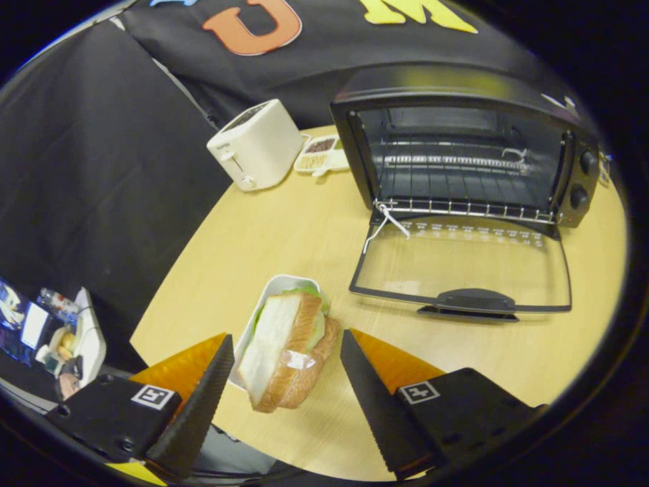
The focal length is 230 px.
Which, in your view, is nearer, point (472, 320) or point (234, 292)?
point (472, 320)

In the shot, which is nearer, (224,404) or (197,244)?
(224,404)

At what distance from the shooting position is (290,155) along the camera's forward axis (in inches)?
17.90

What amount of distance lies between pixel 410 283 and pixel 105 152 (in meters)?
0.83

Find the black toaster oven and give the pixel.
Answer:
(467,148)

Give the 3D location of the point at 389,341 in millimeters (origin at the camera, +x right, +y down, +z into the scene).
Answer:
(69, 112, 214)

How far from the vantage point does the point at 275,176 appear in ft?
1.41

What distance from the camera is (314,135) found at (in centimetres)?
56.1

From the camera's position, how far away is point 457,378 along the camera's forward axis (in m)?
0.07

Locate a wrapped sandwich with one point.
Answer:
(288, 349)

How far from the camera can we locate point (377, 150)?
25.5 cm

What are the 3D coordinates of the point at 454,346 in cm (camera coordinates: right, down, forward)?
(13.5, 11.3, 18.7)

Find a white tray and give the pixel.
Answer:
(274, 288)

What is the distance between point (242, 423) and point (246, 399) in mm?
40

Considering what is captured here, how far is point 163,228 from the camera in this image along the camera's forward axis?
25.11 inches

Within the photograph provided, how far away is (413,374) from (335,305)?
0.577 ft

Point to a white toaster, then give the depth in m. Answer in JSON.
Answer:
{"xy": [256, 145], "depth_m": 0.368}

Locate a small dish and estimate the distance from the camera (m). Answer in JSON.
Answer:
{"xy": [320, 155], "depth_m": 0.452}

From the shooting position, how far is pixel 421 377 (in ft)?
0.27

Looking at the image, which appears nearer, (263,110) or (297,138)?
(263,110)

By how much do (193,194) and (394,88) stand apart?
2.425ft

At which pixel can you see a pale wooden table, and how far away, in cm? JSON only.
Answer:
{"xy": [281, 234], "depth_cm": 35.9}

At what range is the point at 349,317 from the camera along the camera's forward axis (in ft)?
0.81
